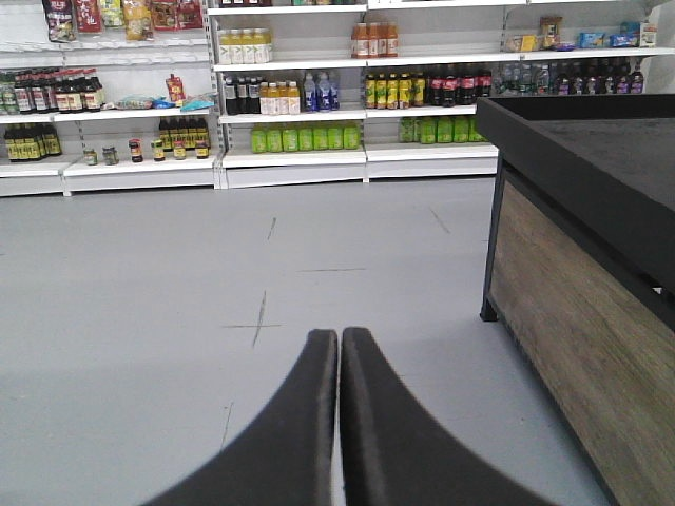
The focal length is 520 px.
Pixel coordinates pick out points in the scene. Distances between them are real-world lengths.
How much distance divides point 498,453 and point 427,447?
53.08 inches

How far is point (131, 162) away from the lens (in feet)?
10.686

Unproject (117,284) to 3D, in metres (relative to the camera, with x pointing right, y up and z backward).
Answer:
(-0.871, -0.188, -2.115)

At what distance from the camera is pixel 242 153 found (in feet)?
11.017

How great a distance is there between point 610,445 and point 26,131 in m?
3.489

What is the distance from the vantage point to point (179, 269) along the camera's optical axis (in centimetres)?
222.0

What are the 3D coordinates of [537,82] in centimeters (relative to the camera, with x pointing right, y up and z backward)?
(122.3, 93.3, -316.0)

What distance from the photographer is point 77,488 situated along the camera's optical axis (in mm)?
1206

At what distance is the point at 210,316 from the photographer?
73.41 inches

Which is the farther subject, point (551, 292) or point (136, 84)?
point (136, 84)

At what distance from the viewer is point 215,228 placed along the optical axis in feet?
8.604

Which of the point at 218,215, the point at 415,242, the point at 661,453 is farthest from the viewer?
the point at 218,215

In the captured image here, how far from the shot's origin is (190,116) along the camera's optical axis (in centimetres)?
335.4

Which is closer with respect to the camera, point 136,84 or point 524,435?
point 524,435

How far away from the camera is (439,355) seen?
1.618 m

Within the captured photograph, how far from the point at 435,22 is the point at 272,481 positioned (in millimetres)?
3501

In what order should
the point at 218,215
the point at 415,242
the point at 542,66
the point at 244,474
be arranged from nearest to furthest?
the point at 244,474 → the point at 415,242 → the point at 218,215 → the point at 542,66

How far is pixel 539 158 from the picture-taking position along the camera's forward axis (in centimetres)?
114.9

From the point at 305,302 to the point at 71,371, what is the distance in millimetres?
785

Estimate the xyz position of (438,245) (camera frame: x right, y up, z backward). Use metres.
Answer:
(0.471, -0.035, -2.365)

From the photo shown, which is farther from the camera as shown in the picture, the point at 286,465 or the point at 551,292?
the point at 551,292

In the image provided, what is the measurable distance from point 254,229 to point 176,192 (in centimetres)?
81.7

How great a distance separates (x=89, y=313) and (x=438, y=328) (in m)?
1.245
